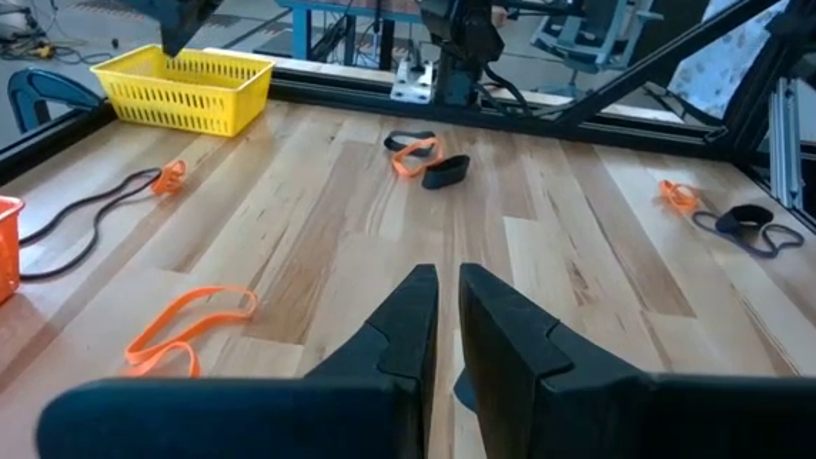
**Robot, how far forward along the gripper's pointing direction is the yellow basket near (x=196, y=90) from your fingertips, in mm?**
Roughly 363 mm.

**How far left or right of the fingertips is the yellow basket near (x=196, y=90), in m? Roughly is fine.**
Left 0.22 m.

